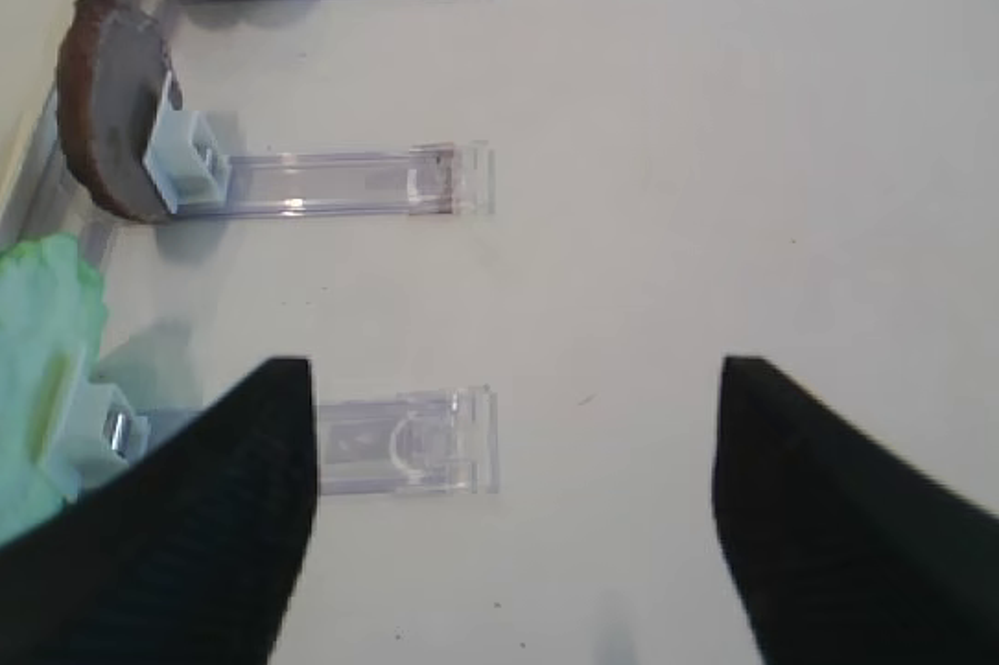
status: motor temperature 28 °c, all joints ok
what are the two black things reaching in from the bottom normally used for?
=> they're gripper fingers, used for grasping and holding things.
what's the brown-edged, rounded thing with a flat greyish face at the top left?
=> it looks like a toy burger patty.
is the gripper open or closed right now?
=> it's open
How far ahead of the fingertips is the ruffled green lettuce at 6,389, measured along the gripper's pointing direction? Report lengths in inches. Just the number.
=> 4.9
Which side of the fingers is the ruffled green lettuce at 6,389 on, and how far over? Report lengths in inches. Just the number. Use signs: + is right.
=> -5.8
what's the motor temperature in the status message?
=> 28 °c
